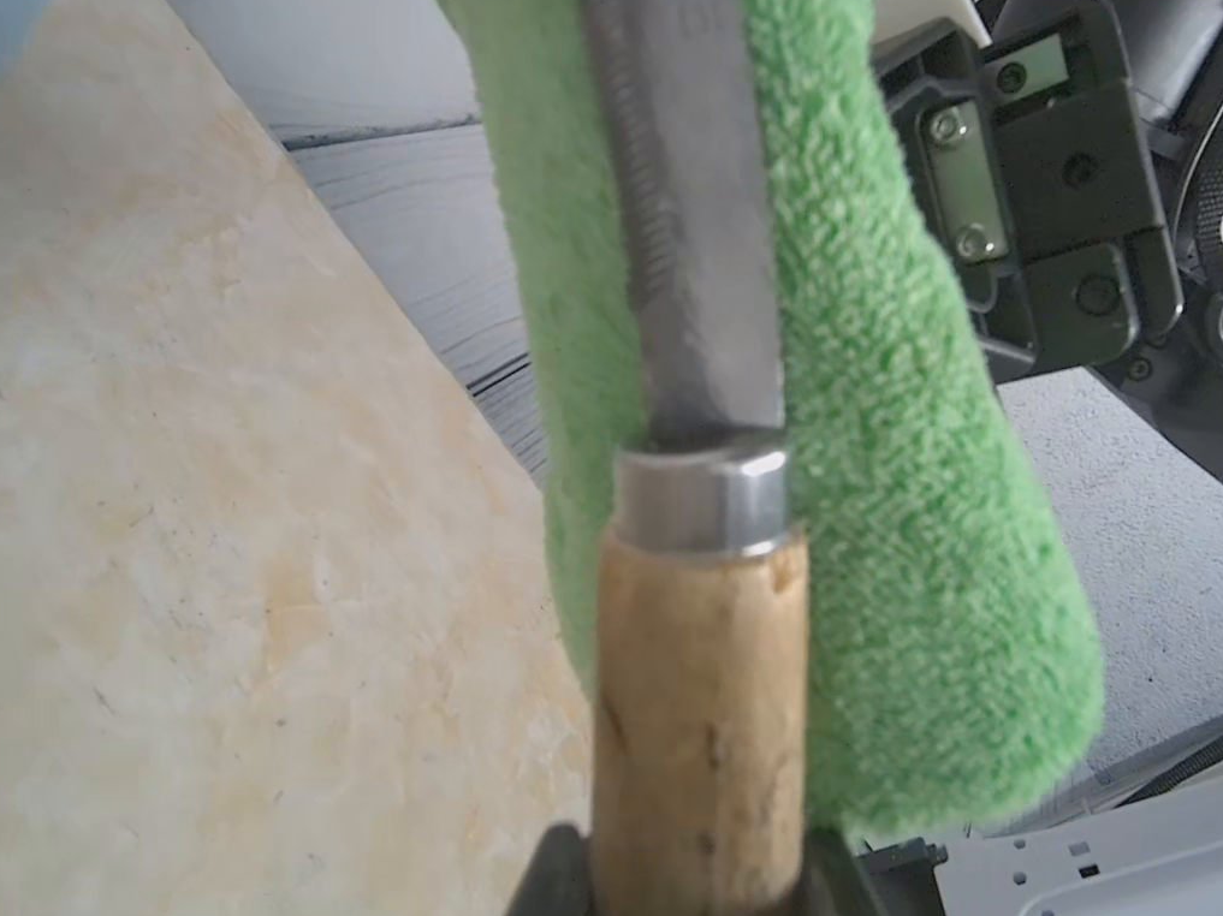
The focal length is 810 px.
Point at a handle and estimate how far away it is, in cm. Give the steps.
Location: (698, 785)
Edge pixels: (594, 797), (802, 803)
Size in the image = √((802 − 594)² + (803 − 797)²) = 208 px
Real size ≈ 1.8 cm
Depth = focal length × real size / size in the image = 810 × 1.8 / 208 = 7.0 cm
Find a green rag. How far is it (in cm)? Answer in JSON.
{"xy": [955, 676], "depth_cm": 7.7}
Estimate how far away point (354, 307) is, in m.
0.53
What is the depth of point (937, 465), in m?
0.07
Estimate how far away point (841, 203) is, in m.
0.07
